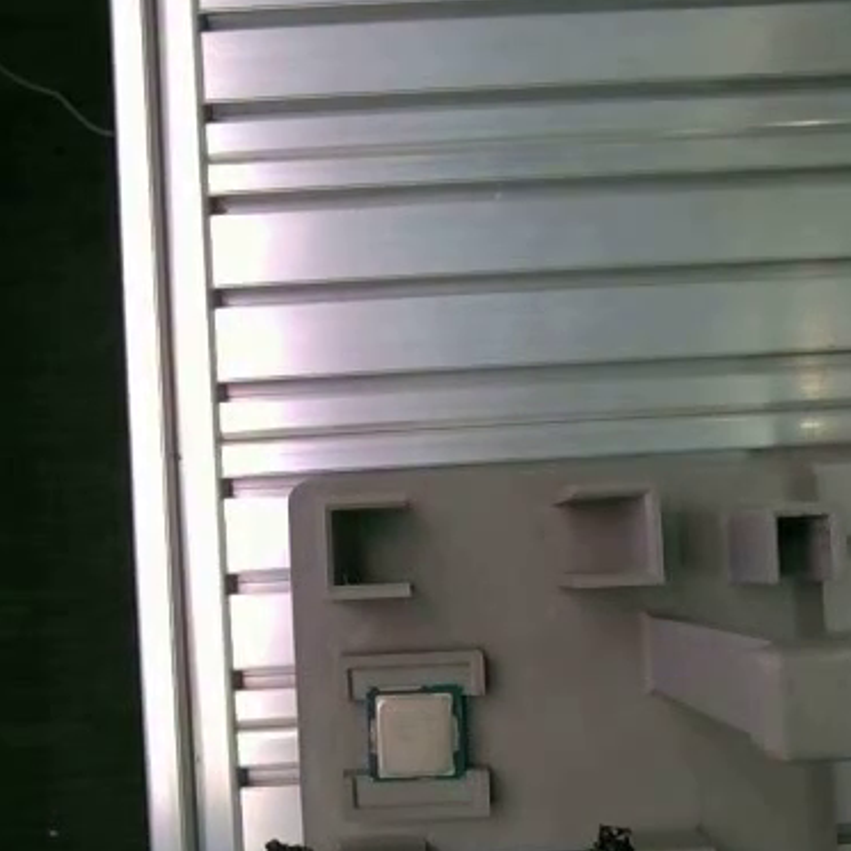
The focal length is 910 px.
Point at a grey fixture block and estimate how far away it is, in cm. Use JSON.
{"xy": [801, 696], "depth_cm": 23.0}
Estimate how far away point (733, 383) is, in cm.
38.0
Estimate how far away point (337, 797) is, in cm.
36.6
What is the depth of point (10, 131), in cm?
122.9
